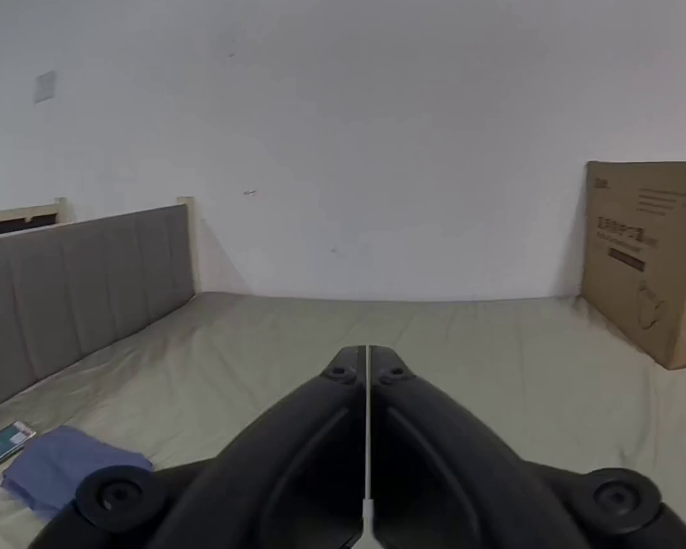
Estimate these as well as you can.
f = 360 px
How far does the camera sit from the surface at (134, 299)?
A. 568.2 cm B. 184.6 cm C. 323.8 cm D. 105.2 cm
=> D.
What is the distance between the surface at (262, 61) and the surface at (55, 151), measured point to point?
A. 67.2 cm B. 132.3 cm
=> B.
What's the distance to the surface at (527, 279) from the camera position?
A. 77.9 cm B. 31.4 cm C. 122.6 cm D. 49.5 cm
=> C.
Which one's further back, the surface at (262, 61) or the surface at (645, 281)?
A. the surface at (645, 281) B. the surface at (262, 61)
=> B.
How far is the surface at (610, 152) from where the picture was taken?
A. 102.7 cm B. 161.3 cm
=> A.
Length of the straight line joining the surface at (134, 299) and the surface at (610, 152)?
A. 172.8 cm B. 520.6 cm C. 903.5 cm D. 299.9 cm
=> A.
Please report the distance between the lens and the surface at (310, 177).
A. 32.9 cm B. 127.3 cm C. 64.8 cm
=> B.
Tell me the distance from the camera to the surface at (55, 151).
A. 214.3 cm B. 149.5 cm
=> B.
